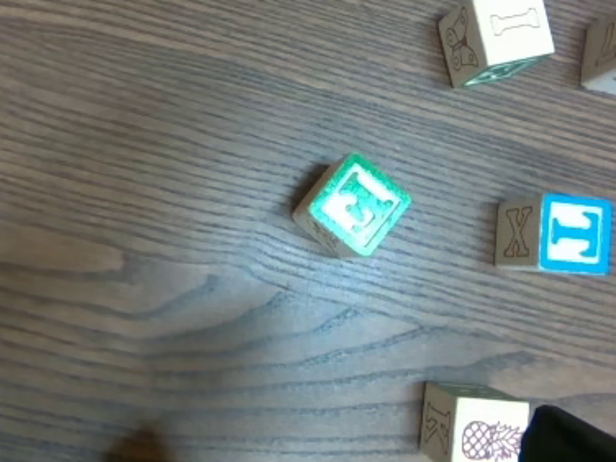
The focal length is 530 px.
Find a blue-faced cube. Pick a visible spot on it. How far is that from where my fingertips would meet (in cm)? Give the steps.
Where the fingertips would meet: at (234, 436), depth ≈ 9.5 cm
Blue-faced cube: at (552, 226), depth ≈ 21.0 cm
Forward = object depth − fingertip depth = 21.0 − 9.5 = 11.5 cm
Right of the fingertips ≈ 12.5 cm
Down from the fingertips ≈ -4.2 cm
Total distance = √(forward² + right² + down²) = √(11.5² + 12.5² + (-4.2)²) = 17.5 cm
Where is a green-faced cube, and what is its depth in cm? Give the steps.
Pixel: (353, 207)
Opposite edges: (318, 180), (385, 235)
Span in the image = √((385 − 318)² + (235 − 180)²) = 87 px
Actual span ≈ 3.3 cm
Depth = focal length × actual span ÷ span in the image = 530 × 3.3 ÷ 87 = 20.1 cm
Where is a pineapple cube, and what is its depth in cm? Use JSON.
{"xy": [475, 418], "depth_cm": 20.3}
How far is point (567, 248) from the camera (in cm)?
21.0
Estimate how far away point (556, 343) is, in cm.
24.0
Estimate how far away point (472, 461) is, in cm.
20.2
